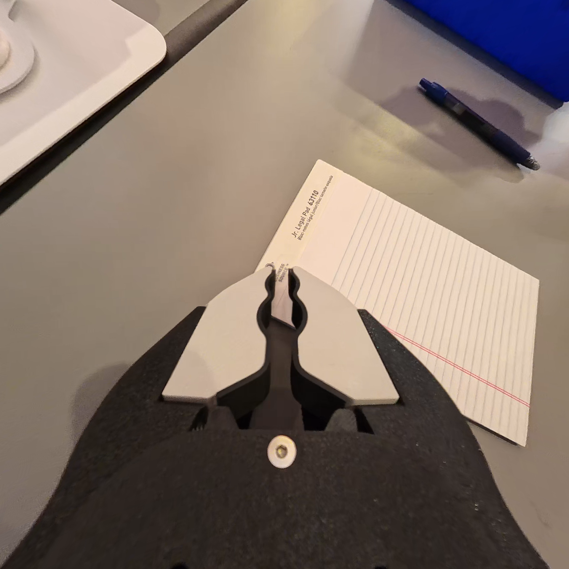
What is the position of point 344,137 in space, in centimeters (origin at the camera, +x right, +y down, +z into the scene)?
(5.1, -12.5, 20.2)

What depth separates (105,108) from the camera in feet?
0.546

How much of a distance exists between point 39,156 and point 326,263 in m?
0.191

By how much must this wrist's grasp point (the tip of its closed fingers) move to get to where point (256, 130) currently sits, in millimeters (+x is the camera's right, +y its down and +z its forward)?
(-21, -112, 42)

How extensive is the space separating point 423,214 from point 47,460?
0.899 feet

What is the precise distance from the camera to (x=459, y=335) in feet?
0.551

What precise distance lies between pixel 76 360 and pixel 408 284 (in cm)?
20.5

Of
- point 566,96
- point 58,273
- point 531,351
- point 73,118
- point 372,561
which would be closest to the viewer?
point 372,561

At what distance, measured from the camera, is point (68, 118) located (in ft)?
0.505

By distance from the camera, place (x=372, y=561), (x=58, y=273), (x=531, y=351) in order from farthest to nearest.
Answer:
(x=531, y=351)
(x=58, y=273)
(x=372, y=561)

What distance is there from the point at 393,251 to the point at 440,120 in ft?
0.537

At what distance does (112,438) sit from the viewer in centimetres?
5.4

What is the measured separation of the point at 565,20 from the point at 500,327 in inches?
12.76

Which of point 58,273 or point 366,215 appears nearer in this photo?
point 58,273

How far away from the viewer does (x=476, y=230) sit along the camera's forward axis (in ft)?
0.658

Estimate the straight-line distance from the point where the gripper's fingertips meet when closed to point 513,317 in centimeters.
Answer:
18.2

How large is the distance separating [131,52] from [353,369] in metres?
0.265

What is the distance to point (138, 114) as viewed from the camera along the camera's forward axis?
6.68 inches

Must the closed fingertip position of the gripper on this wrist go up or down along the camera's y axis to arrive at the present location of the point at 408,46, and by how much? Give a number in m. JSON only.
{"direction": "up", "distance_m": 0.251}

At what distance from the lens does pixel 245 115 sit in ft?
0.618

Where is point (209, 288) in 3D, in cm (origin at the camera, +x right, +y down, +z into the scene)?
(-4.5, 0.2, 14.5)

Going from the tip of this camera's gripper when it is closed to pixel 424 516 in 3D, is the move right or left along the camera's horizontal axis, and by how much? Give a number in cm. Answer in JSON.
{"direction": "right", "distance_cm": 2.5}

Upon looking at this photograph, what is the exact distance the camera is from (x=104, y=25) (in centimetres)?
18.2

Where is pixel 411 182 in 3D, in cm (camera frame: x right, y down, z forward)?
(10.7, -8.7, 20.2)

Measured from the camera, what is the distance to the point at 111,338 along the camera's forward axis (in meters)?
0.127

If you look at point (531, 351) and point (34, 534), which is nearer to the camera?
point (34, 534)

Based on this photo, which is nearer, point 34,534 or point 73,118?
point 34,534
